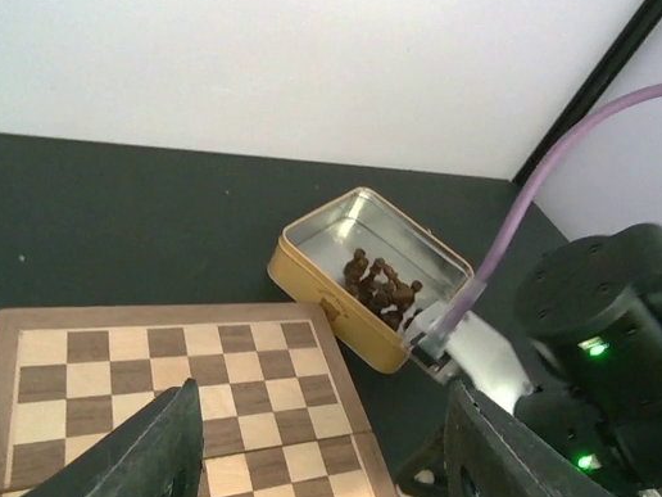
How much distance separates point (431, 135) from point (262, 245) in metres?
0.411

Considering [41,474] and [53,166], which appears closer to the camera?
[41,474]

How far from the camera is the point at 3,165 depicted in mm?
533

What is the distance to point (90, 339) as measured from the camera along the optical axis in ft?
1.311

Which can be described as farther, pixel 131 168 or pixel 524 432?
pixel 131 168

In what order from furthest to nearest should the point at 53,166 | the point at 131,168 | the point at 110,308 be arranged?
1. the point at 131,168
2. the point at 53,166
3. the point at 110,308

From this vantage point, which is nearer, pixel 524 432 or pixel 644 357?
pixel 524 432

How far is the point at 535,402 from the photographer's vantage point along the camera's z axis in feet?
0.914

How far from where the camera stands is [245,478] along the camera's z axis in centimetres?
36.7

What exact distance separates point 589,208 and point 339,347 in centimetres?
62.6

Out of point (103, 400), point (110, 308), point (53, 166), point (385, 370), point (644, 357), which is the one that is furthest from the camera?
point (53, 166)

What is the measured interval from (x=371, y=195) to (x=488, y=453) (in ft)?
1.929

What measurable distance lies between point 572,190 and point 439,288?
0.464 metres

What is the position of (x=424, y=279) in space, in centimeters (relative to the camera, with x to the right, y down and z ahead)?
(11.9, 3.9, 64.6)

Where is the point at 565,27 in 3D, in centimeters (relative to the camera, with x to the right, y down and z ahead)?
(36.9, -34.7, 78.6)

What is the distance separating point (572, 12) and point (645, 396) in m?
0.744

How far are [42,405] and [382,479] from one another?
0.861ft

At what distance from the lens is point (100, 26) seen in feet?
1.786

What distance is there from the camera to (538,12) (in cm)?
74.6

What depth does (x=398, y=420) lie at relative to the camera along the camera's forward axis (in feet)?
1.588

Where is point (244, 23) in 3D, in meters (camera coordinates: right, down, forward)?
(-0.105, -0.272, 0.601)

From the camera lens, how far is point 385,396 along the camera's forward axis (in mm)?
498

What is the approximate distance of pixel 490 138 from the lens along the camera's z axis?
2.995 ft
